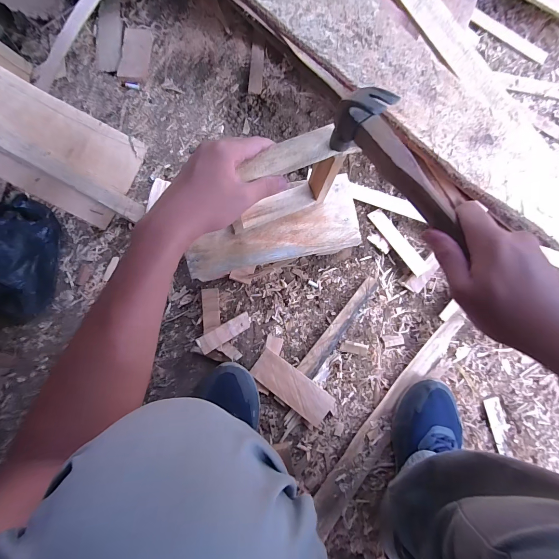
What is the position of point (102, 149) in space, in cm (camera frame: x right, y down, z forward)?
(-30.8, -22.8, 52.3)

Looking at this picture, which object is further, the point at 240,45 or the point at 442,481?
the point at 240,45

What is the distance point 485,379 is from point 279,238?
464mm

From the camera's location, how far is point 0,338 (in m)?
0.58

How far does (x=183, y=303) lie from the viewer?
579 mm

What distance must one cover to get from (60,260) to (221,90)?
17.94 inches

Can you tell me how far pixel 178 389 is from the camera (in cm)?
57.0

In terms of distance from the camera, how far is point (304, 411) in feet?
1.78

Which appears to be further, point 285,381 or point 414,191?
point 285,381

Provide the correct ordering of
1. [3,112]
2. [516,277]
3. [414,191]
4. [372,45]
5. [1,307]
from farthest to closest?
[1,307] → [372,45] → [3,112] → [414,191] → [516,277]

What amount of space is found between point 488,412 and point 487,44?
725 mm

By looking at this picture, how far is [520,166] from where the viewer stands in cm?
53.1

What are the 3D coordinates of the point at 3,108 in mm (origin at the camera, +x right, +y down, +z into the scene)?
(-364, -226, 395)

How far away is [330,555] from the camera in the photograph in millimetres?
541

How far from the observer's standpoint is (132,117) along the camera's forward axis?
600 mm

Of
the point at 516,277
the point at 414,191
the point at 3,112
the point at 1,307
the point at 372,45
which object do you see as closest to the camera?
the point at 516,277

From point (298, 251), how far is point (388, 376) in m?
0.30

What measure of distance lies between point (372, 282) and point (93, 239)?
0.54 m

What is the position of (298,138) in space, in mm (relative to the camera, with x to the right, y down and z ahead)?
(21, -155, 326)

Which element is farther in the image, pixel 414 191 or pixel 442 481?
pixel 442 481

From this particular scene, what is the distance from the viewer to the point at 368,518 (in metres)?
0.55

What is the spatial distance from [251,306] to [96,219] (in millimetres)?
323

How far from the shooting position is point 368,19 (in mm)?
474
